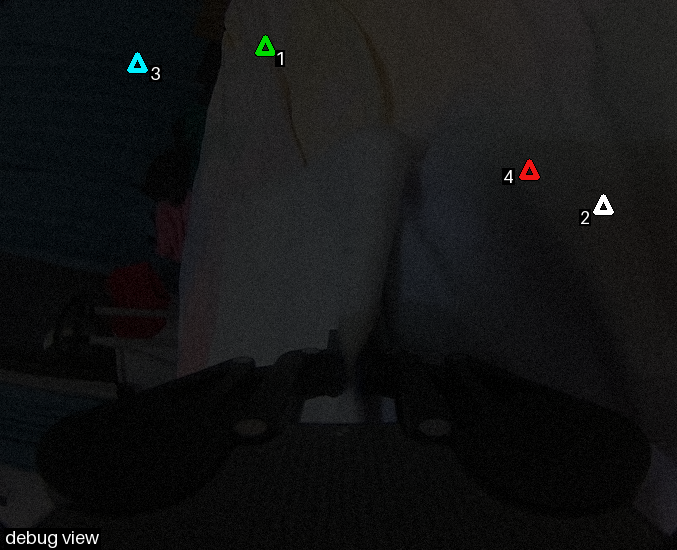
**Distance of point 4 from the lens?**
10.7 cm

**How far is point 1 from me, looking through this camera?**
29.4 cm

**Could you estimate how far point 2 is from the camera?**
8.5 cm

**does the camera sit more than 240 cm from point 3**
nope

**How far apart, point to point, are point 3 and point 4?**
193.0 cm

